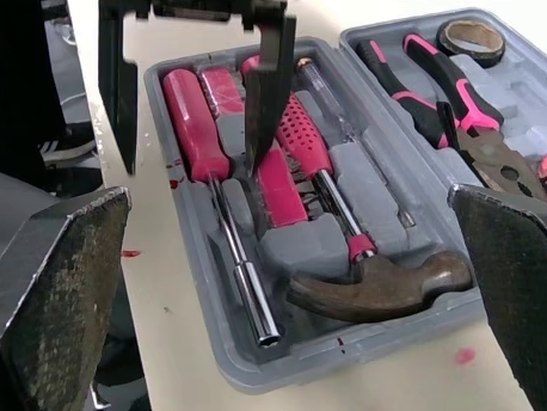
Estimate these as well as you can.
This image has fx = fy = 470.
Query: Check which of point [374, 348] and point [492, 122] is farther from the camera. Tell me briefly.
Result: That would be point [492, 122].
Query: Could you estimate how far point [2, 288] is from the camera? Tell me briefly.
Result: I'd say 2.3 inches.
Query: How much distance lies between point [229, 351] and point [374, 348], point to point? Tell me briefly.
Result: Roughly 2.1 inches in a straight line.
